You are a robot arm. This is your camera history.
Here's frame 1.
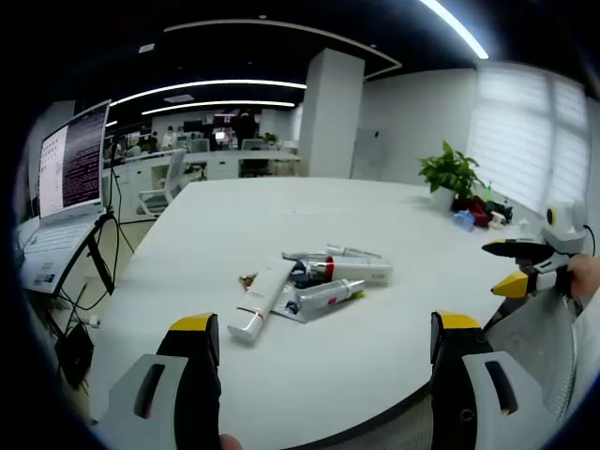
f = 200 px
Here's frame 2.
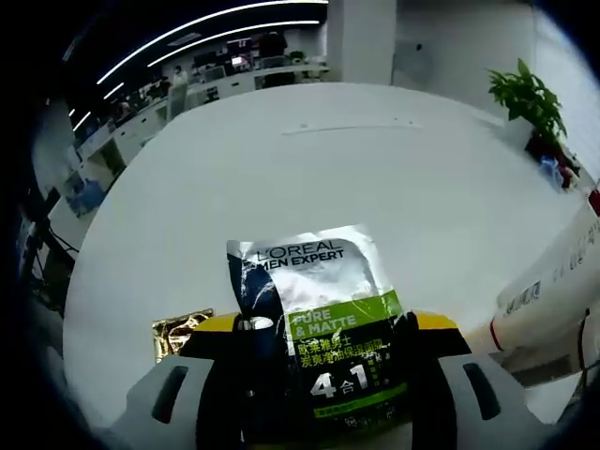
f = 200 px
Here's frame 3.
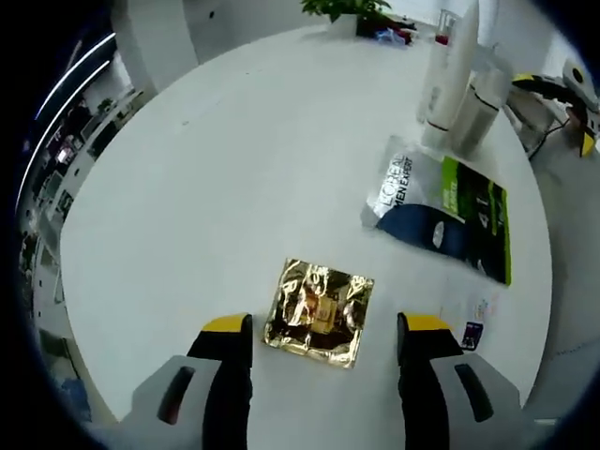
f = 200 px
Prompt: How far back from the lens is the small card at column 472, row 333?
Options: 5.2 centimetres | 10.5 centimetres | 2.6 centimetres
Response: 10.5 centimetres

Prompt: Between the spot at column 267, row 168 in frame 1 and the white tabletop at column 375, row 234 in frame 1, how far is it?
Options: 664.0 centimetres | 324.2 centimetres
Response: 324.2 centimetres

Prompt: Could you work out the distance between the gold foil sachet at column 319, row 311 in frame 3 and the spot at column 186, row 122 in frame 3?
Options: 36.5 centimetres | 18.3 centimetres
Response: 36.5 centimetres

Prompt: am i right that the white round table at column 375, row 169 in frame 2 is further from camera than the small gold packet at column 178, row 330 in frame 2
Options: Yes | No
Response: Yes

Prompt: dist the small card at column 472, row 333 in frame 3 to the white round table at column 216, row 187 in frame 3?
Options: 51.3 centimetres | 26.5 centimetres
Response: 26.5 centimetres

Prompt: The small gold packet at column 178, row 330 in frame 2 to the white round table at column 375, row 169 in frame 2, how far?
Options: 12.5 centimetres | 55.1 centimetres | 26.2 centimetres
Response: 26.2 centimetres

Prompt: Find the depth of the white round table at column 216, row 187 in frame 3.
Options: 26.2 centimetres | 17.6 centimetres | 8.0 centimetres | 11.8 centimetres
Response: 17.6 centimetres

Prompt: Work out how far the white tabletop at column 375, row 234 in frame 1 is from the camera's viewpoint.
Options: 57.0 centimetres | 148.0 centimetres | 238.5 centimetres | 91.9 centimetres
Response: 57.0 centimetres

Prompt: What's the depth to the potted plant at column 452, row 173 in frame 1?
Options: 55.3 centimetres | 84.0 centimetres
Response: 84.0 centimetres

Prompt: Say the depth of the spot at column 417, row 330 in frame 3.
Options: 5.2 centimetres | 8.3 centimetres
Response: 8.3 centimetres

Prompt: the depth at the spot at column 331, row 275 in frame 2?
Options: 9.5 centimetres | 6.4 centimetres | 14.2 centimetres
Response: 14.2 centimetres

